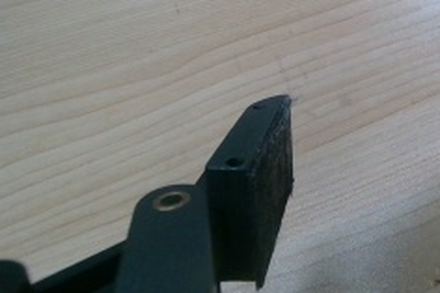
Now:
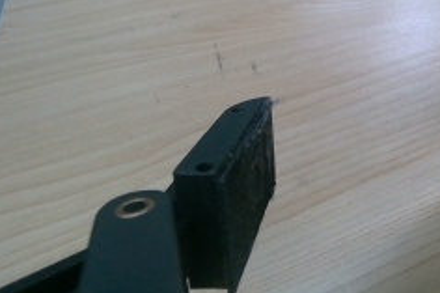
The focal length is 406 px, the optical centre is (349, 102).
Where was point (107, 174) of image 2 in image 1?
[127, 91]
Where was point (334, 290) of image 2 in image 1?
[387, 221]
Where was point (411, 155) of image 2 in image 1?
out of view
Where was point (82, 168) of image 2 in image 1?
[100, 85]
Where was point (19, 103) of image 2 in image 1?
[29, 15]
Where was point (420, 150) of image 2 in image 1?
out of view
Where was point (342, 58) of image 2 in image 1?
out of view
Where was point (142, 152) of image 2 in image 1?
[164, 67]
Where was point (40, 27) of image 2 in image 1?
out of view
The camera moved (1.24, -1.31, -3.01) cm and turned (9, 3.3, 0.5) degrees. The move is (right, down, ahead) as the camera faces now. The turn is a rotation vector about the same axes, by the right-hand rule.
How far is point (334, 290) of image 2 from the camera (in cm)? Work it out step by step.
Same point in image 1: (387, 221)
Lens distortion: small
Corrected for the turn = (387, 221) rotated by (-9, -3.3, -0.5) degrees = (366, 293)
Shift in x = 366 - 334 = 32 px
Pixels from centre = 366 - 349 = 17 px
Depth = (focal length · move right - pixels from centre · move ahead) / shift = (406 · 1.24 - 17 · (-3.01)) / 32 = (503.44 - (-51.17)) / 32 = 554.61 / 32 = 17.3 cm
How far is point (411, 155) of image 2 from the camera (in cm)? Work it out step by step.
Same point in image 1: out of view, so can't triangulate
Depth ≈ 21.8 cm
